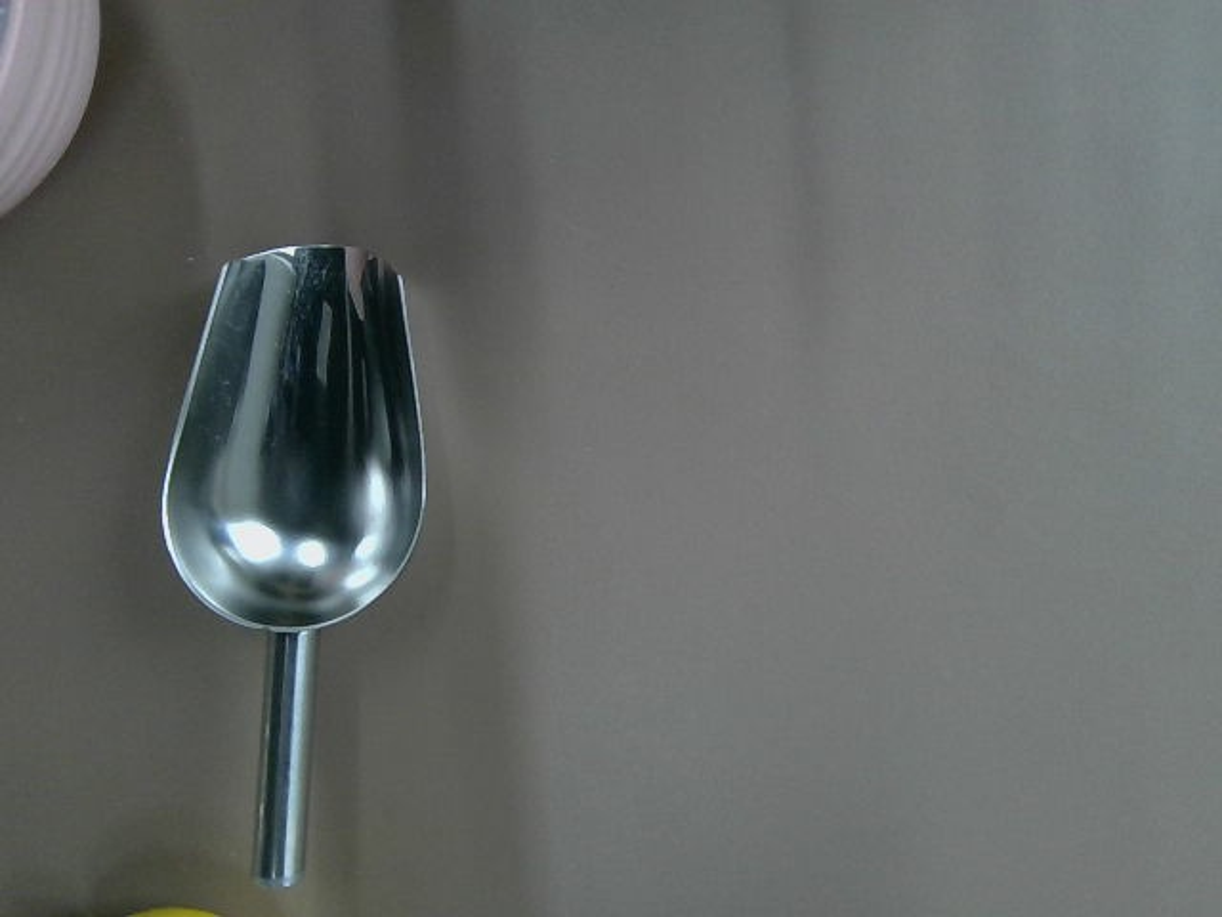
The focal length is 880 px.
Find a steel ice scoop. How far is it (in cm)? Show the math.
Location: (296, 478)
Opposite edges: (164, 530), (388, 586)
Apparent span = sqrt((388 - 164)^2 + (586 - 530)^2) = 231 px
Physical span ≈ 8.5 cm
Distance from the camera = focal length * physical span / apparent span = 880 * 8.5 / 231 = 32.4 cm
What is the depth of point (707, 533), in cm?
35.8
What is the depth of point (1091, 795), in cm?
36.1
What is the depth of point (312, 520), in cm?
33.4
